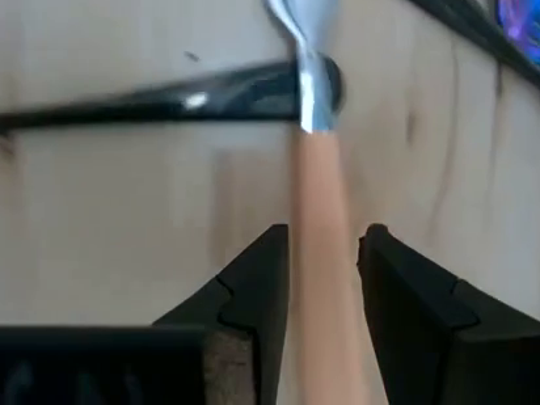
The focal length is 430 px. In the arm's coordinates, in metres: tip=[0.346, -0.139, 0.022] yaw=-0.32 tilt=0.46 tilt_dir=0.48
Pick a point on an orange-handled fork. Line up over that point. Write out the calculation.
Orange-handled fork: pixel (312, 182)
Going straight down, the gripper lands at: (294, 229)
Offset right in the picture ≈ 0.006 m
Offset up in the picture ≈ 0.015 m
Picture right, in the arm's axes = (cos(yaw), sin(yaw)) = (cos(-0.32), sin(-0.32)) = (0.949, -0.315)
Picture up, in the arm's axes = (-sin(yaw), cos(yaw)) = (0.315, 0.949)
Move = offset right * picture right + offset up * picture up = 0.006 * (0.949, -0.315) + 0.015 * (0.315, 0.949) = (0.010, 0.012) m
Goal = tip + move = (0.346, -0.139) + (0.010, 0.012) = (0.356, -0.127) m
Length of the move = sqrt(0.010^2 + 0.012^2) = 0.016 m
Lined up to begin with (within 0.02 m)? 0.016 < 0.02, so yes
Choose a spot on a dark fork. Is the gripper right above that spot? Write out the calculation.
Dark fork: pixel (95, 106)
Going straight down, the gripper lands at: (294, 229)
Offset right in the picture ≈ -0.056 m
Offset up in the picture ≈ 0.035 m
Picture right, in the arm's axes = (cos(yaw), sin(yaw)) = (cos(-0.32), sin(-0.32)) = (0.949, -0.315)
Picture up, in the arm's axes = (-sin(yaw), cos(yaw)) = (0.315, 0.949)
Move = offset right * picture right + offset up * picture up = -0.056 * (0.949, -0.315) + 0.035 * (0.315, 0.949) = (-0.042, 0.051) m
Goal = tip + move = (0.346, -0.139) + (-0.042, 0.051) = (0.304, -0.088) m
Length of the move = sqrt((-0.042)^2 + 0.051^2) = 0.066 m
Lined up (within 0.02 m)? 0.066 >= 0.02, so no
